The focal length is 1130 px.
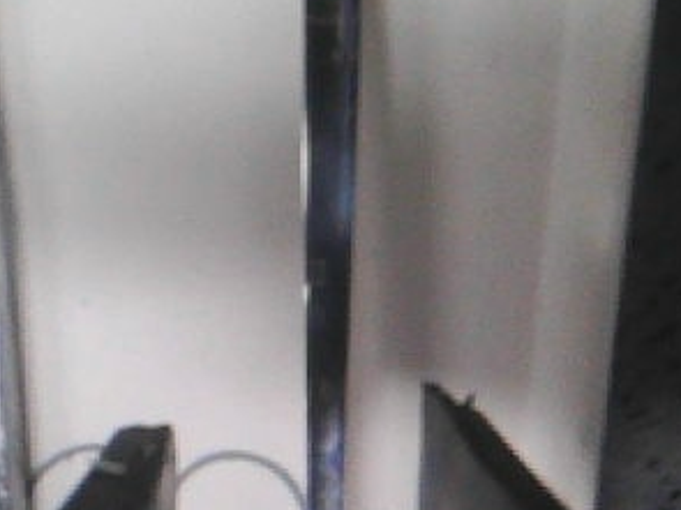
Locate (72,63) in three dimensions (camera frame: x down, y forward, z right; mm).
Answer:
(-27, 158, -38)

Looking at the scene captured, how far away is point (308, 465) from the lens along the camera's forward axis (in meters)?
0.174

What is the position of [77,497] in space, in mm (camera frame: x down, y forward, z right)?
(20, 96, -22)

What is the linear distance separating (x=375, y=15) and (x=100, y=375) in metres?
0.068

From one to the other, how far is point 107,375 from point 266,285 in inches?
1.14

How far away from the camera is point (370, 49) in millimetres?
155

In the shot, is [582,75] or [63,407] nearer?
[582,75]

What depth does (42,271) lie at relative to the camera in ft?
0.552

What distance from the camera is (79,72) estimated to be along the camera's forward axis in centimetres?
15.8

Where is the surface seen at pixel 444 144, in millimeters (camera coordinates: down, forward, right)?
(-15, 158, 14)

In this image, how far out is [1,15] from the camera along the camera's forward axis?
157mm

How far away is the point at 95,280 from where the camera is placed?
0.551 feet

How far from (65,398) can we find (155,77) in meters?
0.052

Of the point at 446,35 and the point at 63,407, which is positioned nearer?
the point at 446,35

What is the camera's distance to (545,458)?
0.559 ft

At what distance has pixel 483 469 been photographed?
0.100 meters

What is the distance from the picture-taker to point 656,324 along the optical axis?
16.5cm

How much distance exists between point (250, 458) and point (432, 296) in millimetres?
38

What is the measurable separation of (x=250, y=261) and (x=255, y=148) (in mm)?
17
